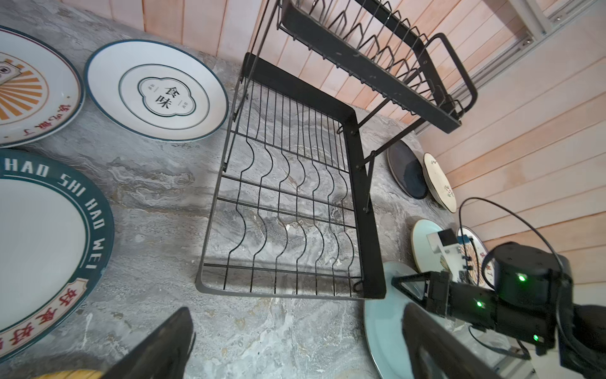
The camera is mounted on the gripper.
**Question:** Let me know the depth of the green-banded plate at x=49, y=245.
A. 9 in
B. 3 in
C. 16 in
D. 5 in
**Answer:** A

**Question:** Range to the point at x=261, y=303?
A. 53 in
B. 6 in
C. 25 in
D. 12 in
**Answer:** D

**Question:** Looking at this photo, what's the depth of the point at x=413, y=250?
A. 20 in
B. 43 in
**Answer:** A

